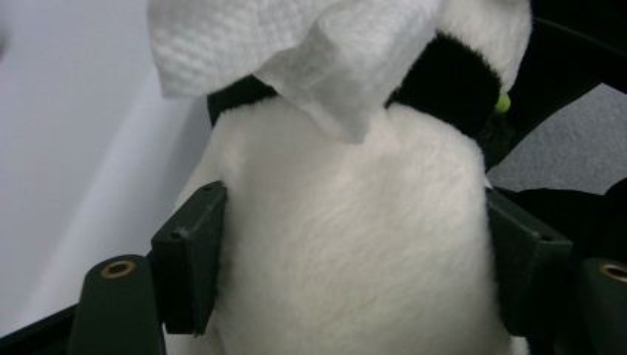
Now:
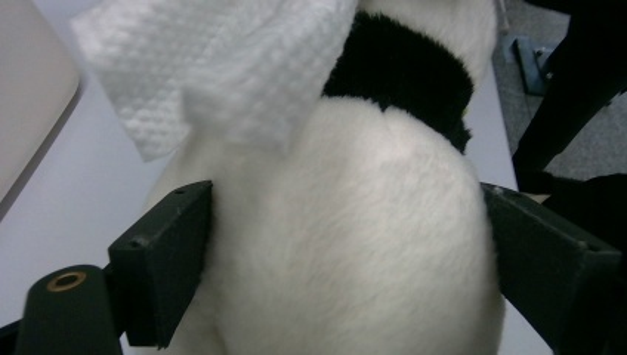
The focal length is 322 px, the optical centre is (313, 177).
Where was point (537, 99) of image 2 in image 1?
hidden
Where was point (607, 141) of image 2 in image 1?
[532, 155]
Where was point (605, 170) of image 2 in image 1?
[529, 181]
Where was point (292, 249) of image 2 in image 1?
moved
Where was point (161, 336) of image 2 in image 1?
on the gripper
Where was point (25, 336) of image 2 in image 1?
on the gripper
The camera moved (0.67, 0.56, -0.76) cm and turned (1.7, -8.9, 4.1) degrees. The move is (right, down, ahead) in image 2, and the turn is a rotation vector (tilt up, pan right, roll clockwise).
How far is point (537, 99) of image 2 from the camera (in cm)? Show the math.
Match in image 1: hidden, so can't triangulate
Estimated depth ≈ 116.4 cm
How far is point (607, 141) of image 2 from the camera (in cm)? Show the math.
Match in image 1: (532, 155)
Lens distortion: small
Corrected for the turn = (532, 155) rotated by (-1.7, 8.9, -4.1) degrees = (612, 143)
Parallax in x = 612 - 607 = 5 px, too small to triangulate
Estimated depth ≈ 106.7 cm
